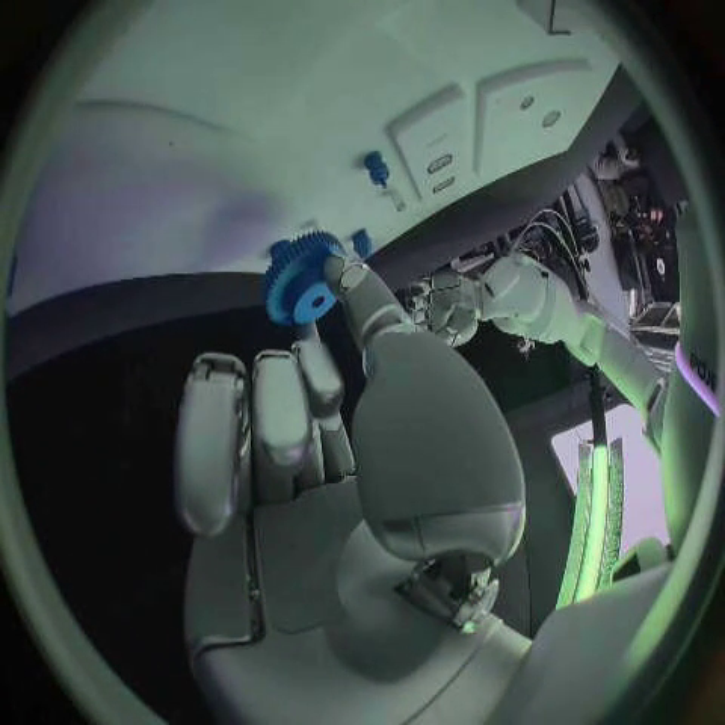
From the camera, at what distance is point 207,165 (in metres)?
0.07

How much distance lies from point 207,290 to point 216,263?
4.5 cm

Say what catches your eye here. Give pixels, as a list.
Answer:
- board [302,106]
- gear [302,278]

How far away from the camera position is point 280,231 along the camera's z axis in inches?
5.89

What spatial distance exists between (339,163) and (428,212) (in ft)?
0.51

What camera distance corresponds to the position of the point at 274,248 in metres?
0.16

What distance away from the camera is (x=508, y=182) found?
18.8 centimetres

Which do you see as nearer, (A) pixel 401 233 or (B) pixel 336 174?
(B) pixel 336 174

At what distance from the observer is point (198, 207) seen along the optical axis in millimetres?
84

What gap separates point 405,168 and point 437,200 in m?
0.08

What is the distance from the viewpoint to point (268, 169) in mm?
90

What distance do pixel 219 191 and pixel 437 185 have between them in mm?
179

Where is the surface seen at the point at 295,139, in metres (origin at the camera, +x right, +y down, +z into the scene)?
(-0.032, -0.095, 0.081)

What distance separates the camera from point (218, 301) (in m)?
0.20

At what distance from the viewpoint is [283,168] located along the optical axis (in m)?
0.10

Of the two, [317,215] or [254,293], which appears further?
[254,293]

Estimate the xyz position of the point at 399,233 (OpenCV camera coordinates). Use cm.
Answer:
(5.8, -14.0, 25.2)
